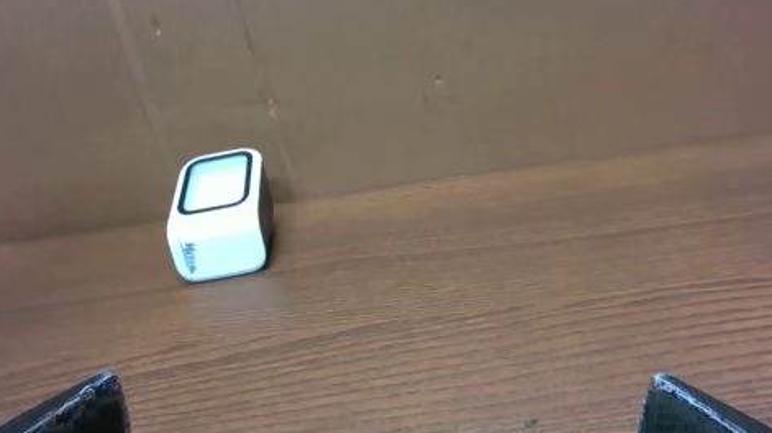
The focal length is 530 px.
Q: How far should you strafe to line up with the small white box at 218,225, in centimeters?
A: Estimate: 15.2 centimeters to the left.
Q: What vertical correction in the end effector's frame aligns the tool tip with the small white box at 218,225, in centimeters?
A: Move the gripper 14.8 centimeters down.
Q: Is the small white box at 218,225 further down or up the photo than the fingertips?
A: In the photo, the small white box at 218,225 appears further up.
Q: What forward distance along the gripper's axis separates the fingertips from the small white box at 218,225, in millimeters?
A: About 368 millimeters, forward only.
